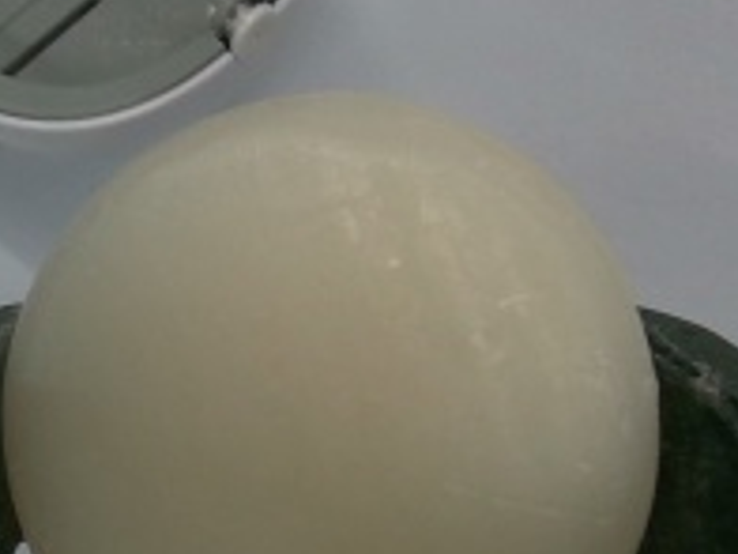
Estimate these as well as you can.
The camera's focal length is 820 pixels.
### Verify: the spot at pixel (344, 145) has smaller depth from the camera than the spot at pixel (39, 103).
yes

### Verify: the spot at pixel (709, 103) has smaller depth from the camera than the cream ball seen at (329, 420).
no

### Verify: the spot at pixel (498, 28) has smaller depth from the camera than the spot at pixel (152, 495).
no

